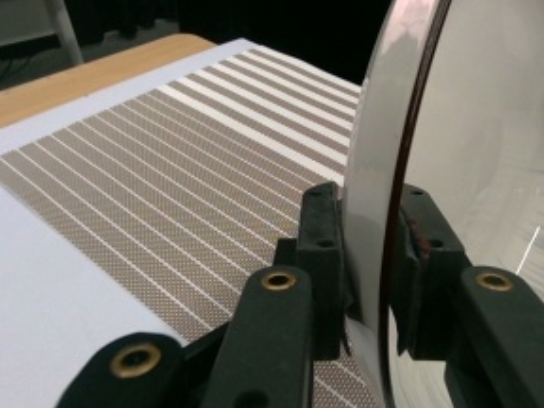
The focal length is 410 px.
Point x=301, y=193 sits 296 millimetres from the camera.
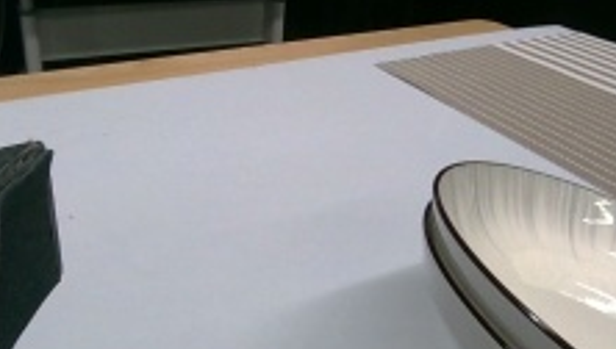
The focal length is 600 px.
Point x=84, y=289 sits 256 millimetres from the camera.
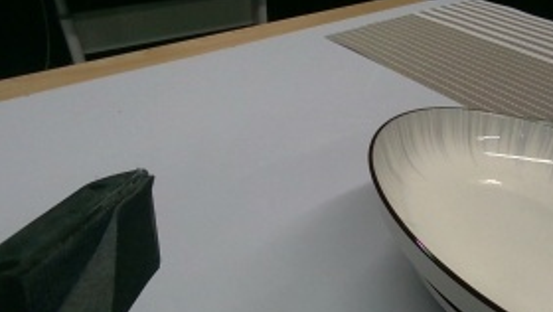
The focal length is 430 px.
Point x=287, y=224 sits 253 millimetres from the camera.
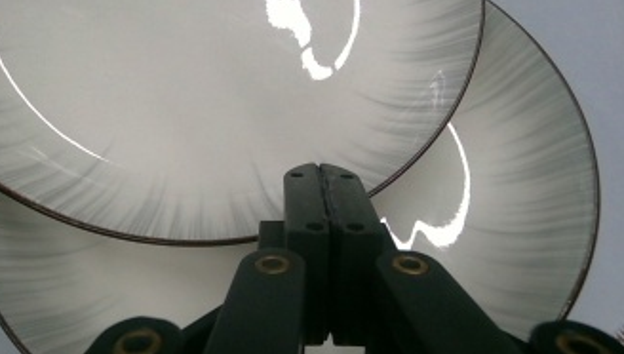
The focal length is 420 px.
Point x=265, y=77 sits 167 millimetres from the camera.
